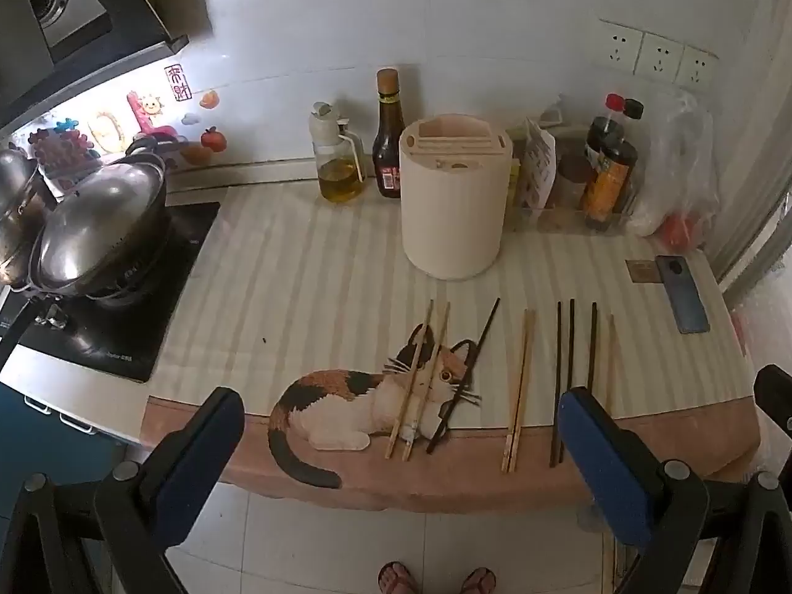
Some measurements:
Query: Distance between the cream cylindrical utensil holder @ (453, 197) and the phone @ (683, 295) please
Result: Around 43.4 cm.
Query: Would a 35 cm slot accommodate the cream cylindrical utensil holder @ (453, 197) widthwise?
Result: yes
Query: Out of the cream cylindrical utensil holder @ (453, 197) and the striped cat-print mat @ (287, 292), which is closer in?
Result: It's the cream cylindrical utensil holder.
